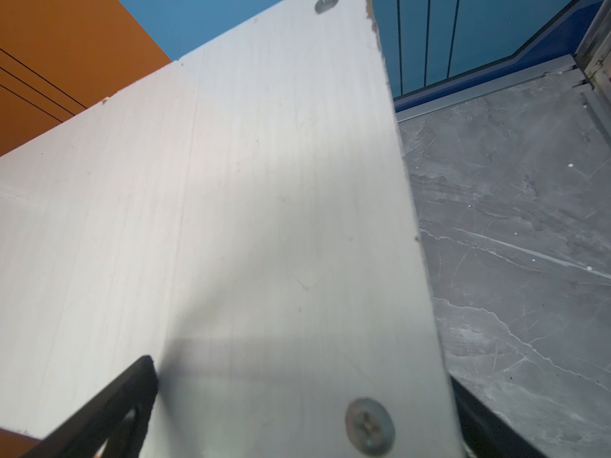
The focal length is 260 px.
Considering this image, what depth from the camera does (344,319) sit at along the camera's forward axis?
81 millimetres

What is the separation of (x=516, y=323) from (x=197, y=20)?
55.4cm

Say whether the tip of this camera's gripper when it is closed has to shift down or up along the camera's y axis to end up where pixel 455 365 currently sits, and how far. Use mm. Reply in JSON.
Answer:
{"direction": "down", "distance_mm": 116}

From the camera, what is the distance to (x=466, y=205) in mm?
406

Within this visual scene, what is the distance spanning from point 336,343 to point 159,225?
0.10 metres

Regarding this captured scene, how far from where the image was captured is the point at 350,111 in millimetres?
101

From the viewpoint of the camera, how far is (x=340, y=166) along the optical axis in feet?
0.31

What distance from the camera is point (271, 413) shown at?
0.08 metres

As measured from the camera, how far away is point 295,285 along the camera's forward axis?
89 millimetres

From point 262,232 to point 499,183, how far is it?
16.88 inches

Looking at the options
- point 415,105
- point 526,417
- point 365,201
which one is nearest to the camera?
point 365,201

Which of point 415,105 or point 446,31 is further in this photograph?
point 415,105

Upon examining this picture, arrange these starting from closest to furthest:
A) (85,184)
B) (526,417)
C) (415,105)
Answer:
(85,184) < (526,417) < (415,105)

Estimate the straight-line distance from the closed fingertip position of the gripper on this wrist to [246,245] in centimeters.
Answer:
4.4

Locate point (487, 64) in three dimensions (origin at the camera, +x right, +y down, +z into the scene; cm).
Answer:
(29.7, -25.5, 44.7)

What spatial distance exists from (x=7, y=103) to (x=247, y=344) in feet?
2.09

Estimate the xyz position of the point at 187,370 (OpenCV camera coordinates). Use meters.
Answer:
(-0.045, 0.050, 0.095)

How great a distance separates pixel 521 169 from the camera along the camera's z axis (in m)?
0.40

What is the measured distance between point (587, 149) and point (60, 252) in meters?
0.58

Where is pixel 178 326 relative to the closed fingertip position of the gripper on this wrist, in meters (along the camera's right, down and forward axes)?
(-0.042, -0.011, 0.006)

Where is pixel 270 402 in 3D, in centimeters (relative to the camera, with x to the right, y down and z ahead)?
(-1.2, 5.3, 8.5)

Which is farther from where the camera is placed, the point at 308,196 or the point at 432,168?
the point at 432,168

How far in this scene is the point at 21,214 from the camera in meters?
0.17

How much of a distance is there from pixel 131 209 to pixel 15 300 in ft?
0.33

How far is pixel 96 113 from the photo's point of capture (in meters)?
0.18

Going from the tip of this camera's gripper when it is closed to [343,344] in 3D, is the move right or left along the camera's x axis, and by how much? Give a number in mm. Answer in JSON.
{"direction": "right", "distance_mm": 21}
